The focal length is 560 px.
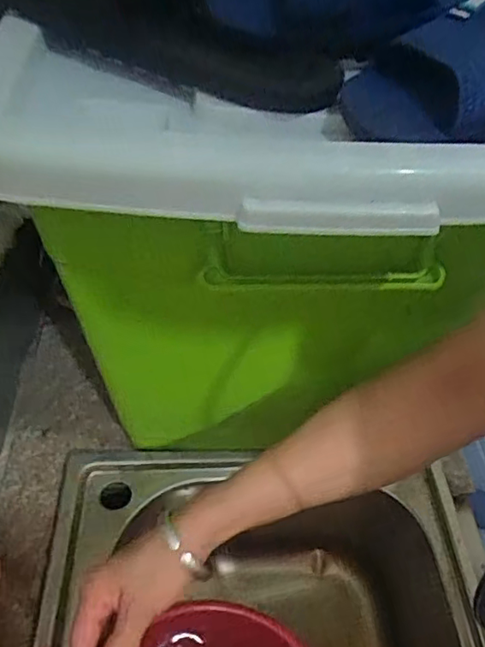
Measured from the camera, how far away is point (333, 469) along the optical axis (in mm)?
374

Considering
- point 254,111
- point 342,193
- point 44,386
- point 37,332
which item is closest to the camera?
point 342,193

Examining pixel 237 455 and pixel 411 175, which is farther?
pixel 237 455

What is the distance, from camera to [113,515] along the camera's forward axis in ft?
1.760

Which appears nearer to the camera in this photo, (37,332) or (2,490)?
(2,490)

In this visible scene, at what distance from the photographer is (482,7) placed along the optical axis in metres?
0.363

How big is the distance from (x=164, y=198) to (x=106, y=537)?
0.348m

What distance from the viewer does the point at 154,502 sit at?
562 millimetres

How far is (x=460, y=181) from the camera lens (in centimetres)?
32.7

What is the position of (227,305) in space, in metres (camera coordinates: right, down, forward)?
(-0.010, -0.012, 0.410)

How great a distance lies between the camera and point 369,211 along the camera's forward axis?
1.054ft

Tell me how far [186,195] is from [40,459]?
0.390m

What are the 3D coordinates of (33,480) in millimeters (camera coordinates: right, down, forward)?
(-210, 160, 573)

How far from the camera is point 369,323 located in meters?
0.440

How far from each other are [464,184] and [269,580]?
0.530m

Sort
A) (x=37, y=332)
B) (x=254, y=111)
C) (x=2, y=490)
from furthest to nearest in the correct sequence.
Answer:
(x=37, y=332), (x=2, y=490), (x=254, y=111)

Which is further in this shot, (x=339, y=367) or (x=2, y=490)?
(x=2, y=490)

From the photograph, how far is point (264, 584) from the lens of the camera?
65.8 centimetres

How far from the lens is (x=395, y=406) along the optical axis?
35.9 cm

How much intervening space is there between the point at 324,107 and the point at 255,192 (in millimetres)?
106

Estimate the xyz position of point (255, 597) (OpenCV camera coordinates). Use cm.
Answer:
(1.5, 33.3, 64.7)

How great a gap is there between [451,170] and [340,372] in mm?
205

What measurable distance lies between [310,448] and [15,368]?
0.431m
